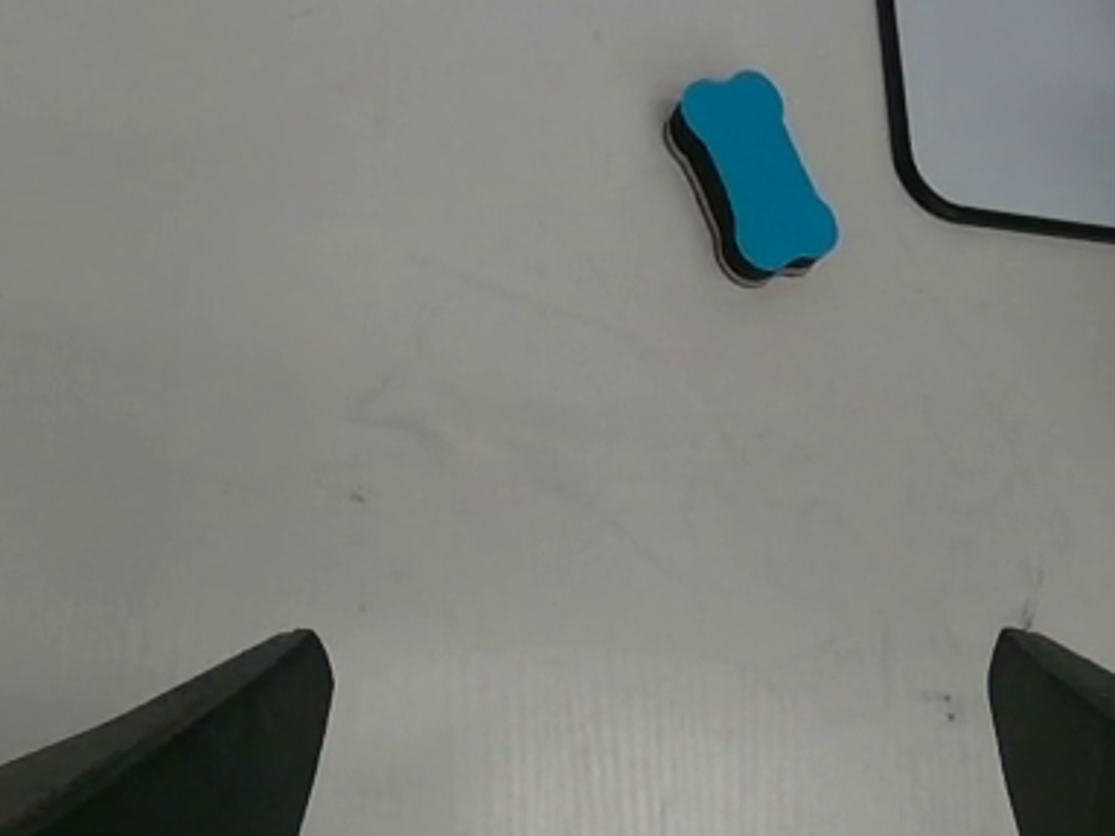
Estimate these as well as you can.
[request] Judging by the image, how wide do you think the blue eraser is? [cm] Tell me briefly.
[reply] Side to side, the width of the blue eraser is about 4 centimetres.
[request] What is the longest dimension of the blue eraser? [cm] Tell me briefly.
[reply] The longest measurement of the blue eraser is around 8 centimetres.
